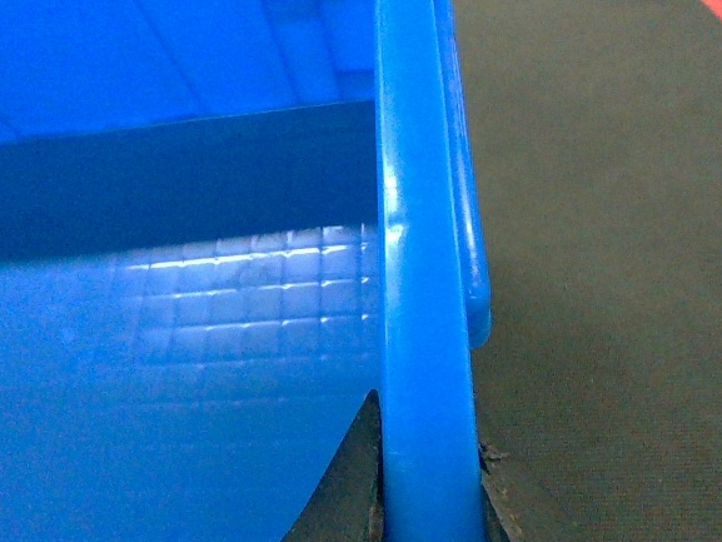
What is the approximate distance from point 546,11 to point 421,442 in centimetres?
83.1

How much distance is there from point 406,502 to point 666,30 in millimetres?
796

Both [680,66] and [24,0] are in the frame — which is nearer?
[24,0]

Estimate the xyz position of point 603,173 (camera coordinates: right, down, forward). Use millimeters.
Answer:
(234, -94, 482)

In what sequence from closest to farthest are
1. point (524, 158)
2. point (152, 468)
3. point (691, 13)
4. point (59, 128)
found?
point (152, 468) → point (59, 128) → point (524, 158) → point (691, 13)

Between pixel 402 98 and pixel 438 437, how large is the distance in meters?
0.072

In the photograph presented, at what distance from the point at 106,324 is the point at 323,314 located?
0.411 feet

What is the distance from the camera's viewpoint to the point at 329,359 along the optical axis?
0.261 m

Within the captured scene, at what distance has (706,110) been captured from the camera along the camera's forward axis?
20.88 inches

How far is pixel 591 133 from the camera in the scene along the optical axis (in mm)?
532

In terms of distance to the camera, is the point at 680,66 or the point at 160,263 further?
the point at 680,66

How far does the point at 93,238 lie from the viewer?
318 millimetres

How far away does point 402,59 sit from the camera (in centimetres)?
11.6

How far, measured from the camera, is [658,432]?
0.301 m

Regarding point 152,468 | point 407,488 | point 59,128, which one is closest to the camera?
point 407,488

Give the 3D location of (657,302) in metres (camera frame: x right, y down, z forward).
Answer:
(0.220, 0.023, 0.368)

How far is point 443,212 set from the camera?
95 millimetres

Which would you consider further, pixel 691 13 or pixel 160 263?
pixel 691 13

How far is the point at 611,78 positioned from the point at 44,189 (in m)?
0.601

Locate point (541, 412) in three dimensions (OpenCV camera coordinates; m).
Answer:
(0.117, 0.092, 0.322)

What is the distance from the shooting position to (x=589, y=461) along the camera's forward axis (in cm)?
29.5

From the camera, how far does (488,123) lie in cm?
57.2

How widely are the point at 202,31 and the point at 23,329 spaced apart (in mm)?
197
